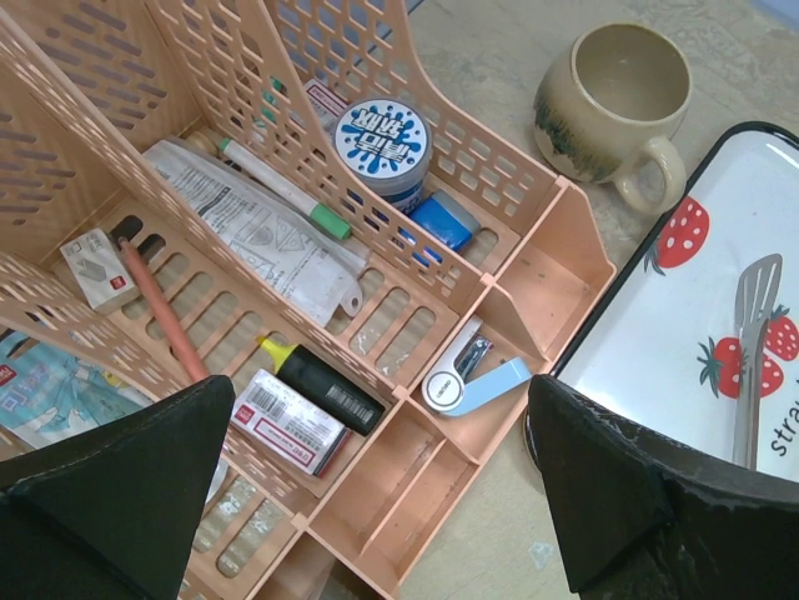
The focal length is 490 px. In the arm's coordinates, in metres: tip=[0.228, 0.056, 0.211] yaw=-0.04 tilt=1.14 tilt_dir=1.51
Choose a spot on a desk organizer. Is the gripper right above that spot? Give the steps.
Desk organizer: at (106, 78)
Where the gripper would land: (375, 425)
Offset right in the image ≈ -0.165 m
Offset up in the image ≈ 0.196 m
Image right, in the arm's axes = (cos(yaw), sin(yaw)) = (cos(-0.04), sin(-0.04)) = (0.999, -0.040)
Image up, in the arm's axes = (-sin(yaw), cos(yaw)) = (0.040, 0.999)
Move = offset right * image right + offset up * image up = -0.165 * (0.999, -0.040) + 0.196 * (0.040, 0.999) = (-0.157, 0.202) m
Target = tip + move = (0.228, 0.056) + (-0.157, 0.202) = (0.071, 0.258) m
Distance to move = sqrt((-0.157)^2 + 0.202^2) = 0.256 m
Lined up (within 0.02 m)? 0.256 >= 0.02, so no
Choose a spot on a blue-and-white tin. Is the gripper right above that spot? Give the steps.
Blue-and-white tin: at (381, 138)
Where the gripper would land: (375, 425)
Offset right in the image ≈ 0.000 m
Offset up in the image ≈ 0.174 m
Image right, in the arm's axes = (cos(yaw), sin(yaw)) = (cos(-0.04), sin(-0.04)) = (0.999, -0.040)
Image up, in the arm's axes = (-sin(yaw), cos(yaw)) = (0.040, 0.999)
Move = offset right * image right + offset up * image up = 0.000 * (0.999, -0.040) + 0.174 * (0.040, 0.999) = (0.007, 0.174) m
Target = tip + move = (0.228, 0.056) + (0.007, 0.174) = (0.235, 0.230) m
Distance to move = sqrt(0.007^2 + 0.174^2) = 0.174 m
Lined up (within 0.02 m)? 0.174 >= 0.02, so no
